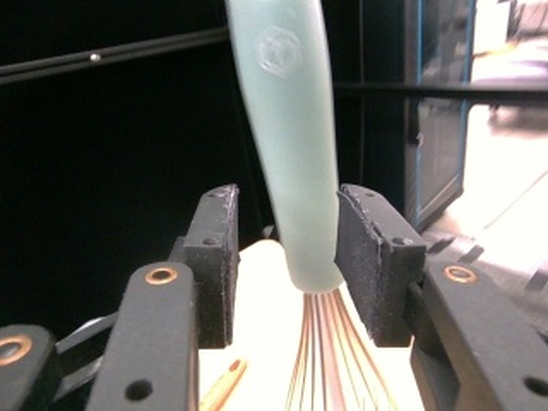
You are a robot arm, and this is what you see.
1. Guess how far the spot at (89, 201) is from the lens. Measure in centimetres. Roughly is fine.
112 centimetres
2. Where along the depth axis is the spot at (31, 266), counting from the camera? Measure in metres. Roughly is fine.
1.06 metres
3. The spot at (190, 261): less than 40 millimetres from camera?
Nope
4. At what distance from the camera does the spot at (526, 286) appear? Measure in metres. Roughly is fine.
1.43 metres
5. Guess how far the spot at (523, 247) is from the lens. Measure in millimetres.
1646 millimetres
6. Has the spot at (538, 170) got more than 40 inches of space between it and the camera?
Yep
